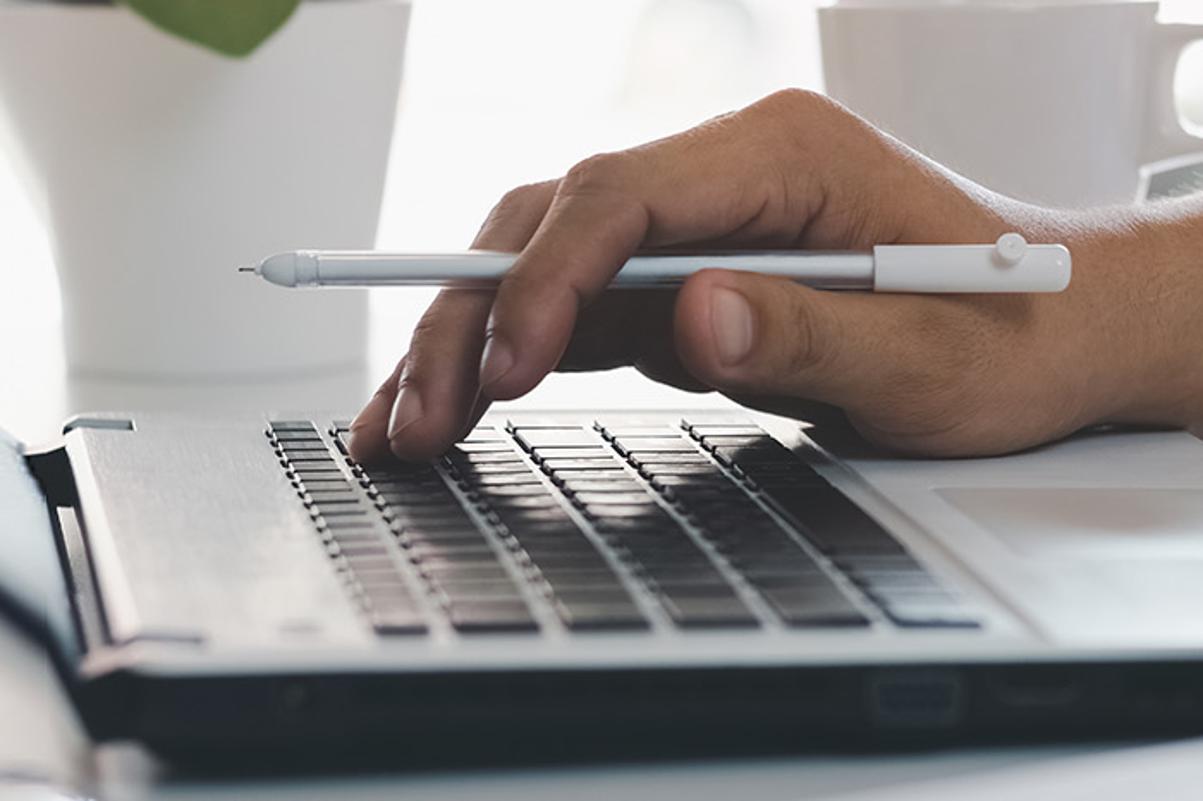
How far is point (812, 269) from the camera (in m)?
0.555
